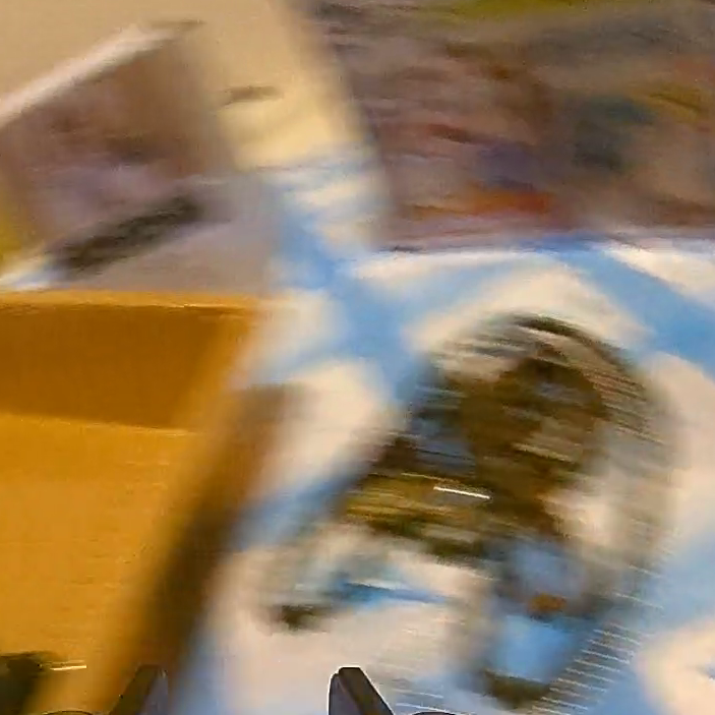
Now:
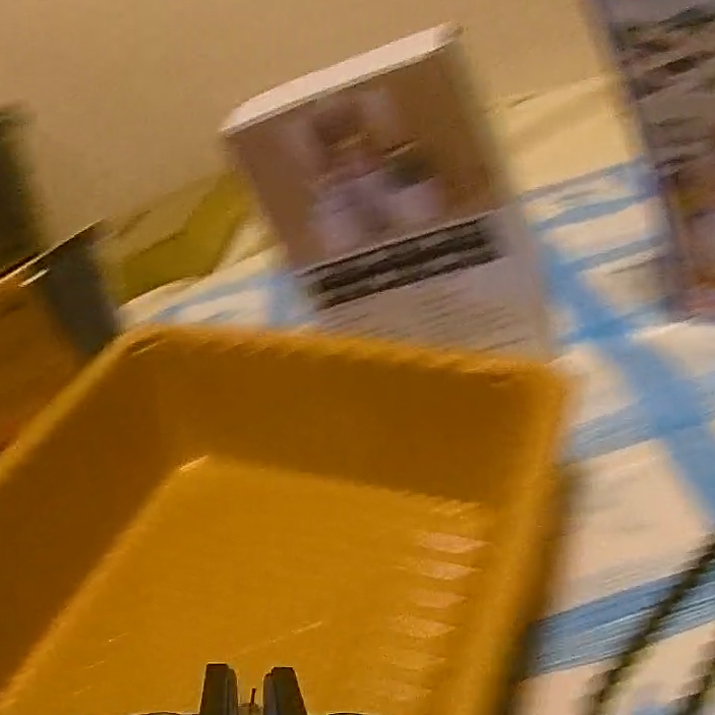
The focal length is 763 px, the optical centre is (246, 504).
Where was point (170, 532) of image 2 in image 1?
out of view
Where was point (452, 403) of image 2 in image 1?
[161, 342]
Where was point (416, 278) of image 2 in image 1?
[148, 246]
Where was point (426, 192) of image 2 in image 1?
[147, 166]
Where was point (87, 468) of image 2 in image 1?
out of view
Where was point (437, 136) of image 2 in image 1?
[153, 116]
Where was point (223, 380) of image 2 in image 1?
out of view
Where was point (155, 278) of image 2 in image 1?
out of view
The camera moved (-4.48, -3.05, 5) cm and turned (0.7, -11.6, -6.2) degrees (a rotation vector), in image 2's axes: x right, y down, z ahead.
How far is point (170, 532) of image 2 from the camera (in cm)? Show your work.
Match in image 1: out of view, so can't triangulate
Depth ≈ 35.1 cm
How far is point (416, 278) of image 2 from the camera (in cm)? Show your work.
Match in image 1: (148, 246)
Lens distortion: too large to triangulate
Depth ≈ 38.5 cm
